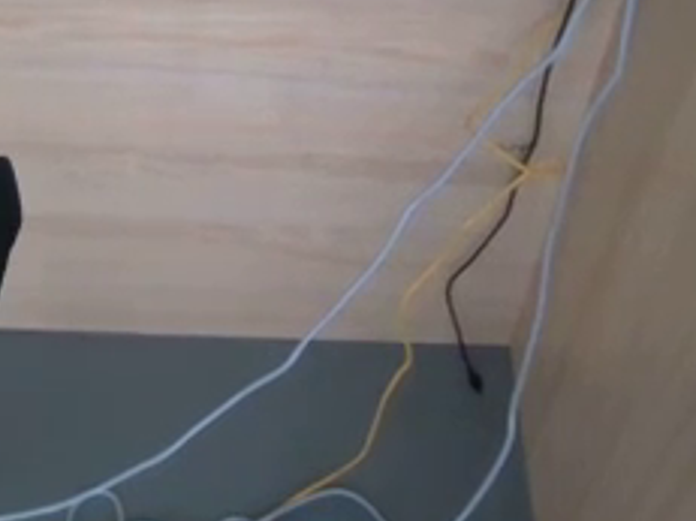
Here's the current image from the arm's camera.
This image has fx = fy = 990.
[request] Guess how far the spot at (586, 371) is from the lens. I need it in mm. Say it as you would aloud.
[reply] One thousand twelve millimetres.
[request] Let me check the distance from the spot at (317, 155) to the spot at (64, 194). I need it in mm. Say it as you would aloud.
[reply] Two hundred eighty-seven millimetres.
[request] In this picture, how far from the camera is the spot at (317, 155) in mm? Say it as you would aloud.
[reply] One thousand eighty-one millimetres.
[request] Looking at this photo, what's the depth of the spot at (317, 212) in mm? Say it as you would aloud.
[reply] One thousand one hundred forty-six millimetres.
[request] Distance of the spot at (140, 486) from the lens in mm? Say it as you would aloud.
[reply] One thousand one hundred seventy-seven millimetres.
